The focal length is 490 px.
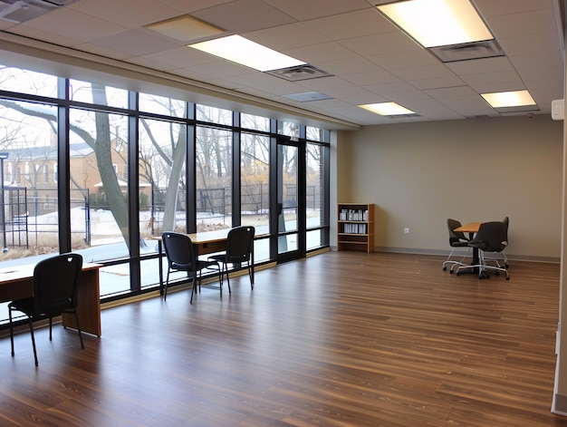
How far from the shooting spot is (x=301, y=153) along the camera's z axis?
9.77 m

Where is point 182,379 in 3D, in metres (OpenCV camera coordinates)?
(-0.77, 1.26, 3.73)

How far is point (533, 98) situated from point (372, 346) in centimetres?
497

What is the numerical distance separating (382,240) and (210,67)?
6.46 meters

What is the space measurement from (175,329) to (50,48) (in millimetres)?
2887

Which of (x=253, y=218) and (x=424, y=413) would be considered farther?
(x=253, y=218)

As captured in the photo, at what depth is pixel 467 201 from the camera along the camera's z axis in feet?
31.7

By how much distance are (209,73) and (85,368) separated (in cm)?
332

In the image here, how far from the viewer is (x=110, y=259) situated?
20.0ft

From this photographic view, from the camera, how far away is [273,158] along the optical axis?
29.4 feet

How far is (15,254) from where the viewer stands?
5.14 meters

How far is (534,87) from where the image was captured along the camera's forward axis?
643cm

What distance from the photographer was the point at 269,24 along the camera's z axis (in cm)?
385

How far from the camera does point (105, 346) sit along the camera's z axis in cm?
450

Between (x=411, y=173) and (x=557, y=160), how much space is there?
265 centimetres

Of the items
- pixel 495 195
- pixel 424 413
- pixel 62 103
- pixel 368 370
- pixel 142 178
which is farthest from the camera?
pixel 495 195

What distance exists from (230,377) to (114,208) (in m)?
3.28

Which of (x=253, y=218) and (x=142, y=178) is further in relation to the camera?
(x=253, y=218)

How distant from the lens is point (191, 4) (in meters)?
3.44

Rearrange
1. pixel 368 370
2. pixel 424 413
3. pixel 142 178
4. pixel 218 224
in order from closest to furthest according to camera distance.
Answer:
pixel 424 413 → pixel 368 370 → pixel 142 178 → pixel 218 224

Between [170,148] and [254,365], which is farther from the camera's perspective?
[170,148]

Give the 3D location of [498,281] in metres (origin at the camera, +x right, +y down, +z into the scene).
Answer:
(3.21, 1.01, 7.30)

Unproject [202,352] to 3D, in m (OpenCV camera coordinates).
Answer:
(-0.72, 1.23, 4.32)
